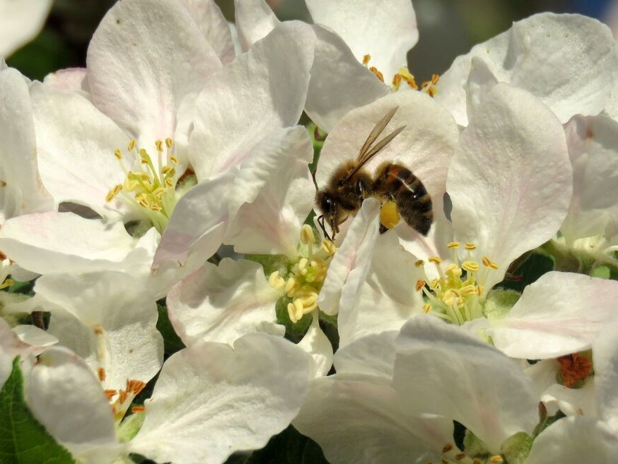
Q: How far is the pink-tinged petal near <510, 179> located from the bee near <379, 187>, in inches? Tell me briefly.
A: approx 0.6 inches
Q: What width must the gripper clear to close on the pink-tinged petal near <510, 179>, in inches? Tell me briefly.
A: I'd estimate 0.5 inches.
Q: So how long's the pink-tinged petal near <510, 179>, in inches? Tell me briefly.
A: Maybe 0.8 inches.
Q: Tell me the distance from the viewpoint to the pink-tinged petal near <510, 179>. Use inches. Tell me briefly.
A: Roughly 6.4 inches.
